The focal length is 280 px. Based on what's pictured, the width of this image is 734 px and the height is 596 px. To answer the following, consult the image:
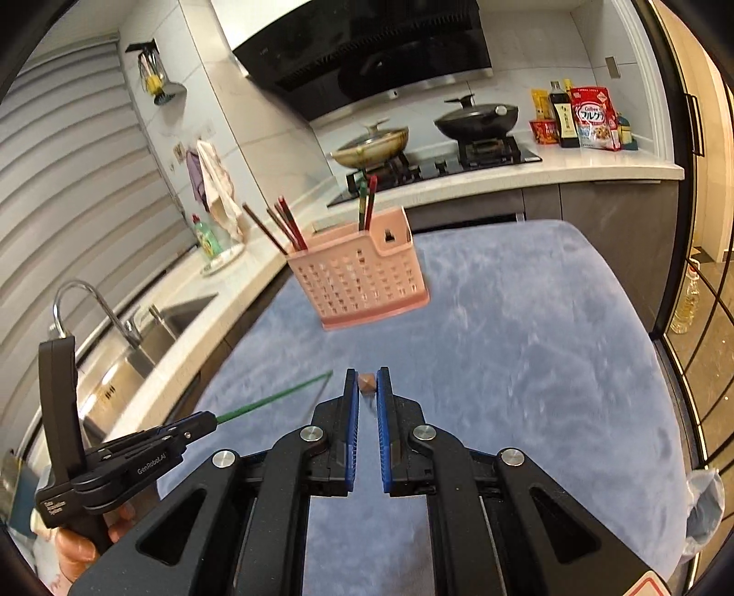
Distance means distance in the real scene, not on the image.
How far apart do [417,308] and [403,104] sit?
1.119 meters

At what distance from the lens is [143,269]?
0.865 meters

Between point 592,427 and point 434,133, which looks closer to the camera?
point 592,427

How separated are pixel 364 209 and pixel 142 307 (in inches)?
36.20

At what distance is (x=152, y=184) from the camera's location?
0.881 meters

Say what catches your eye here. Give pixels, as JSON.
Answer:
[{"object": "brown chopstick", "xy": [367, 383]}]

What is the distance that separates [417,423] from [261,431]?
1.089 feet

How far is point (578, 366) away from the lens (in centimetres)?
25.2

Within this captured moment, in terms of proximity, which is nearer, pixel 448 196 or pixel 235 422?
pixel 235 422

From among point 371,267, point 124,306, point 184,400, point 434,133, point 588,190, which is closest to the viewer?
point 371,267

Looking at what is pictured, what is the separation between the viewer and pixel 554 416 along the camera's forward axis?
0.225 m

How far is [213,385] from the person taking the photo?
46.3 cm

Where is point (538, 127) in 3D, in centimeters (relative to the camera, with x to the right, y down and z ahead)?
(67.3, -71.9, 80.9)

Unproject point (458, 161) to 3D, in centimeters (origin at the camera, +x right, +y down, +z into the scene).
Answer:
(32.3, -52.9, 89.0)

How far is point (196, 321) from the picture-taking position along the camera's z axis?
601 mm

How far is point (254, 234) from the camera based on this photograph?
101.1 centimetres

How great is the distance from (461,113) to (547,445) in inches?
37.76

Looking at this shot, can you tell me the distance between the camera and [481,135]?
0.772 metres
